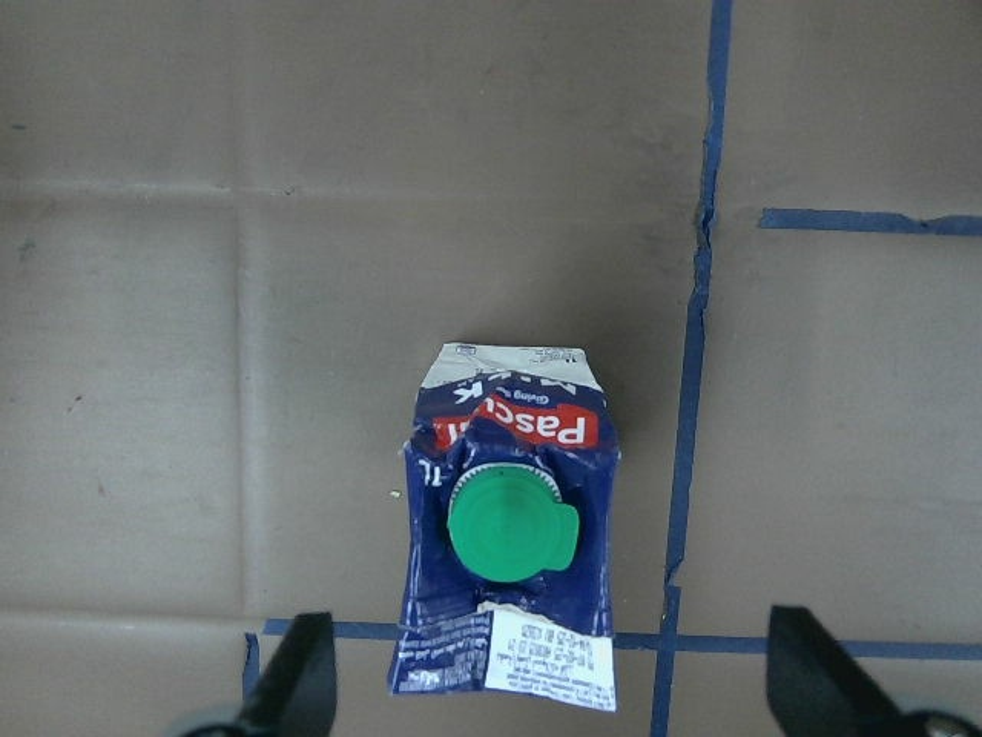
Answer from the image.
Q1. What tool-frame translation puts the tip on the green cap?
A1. 0.7 centimeters left, then 1.2 centimeters up, then 3.4 centimeters forward

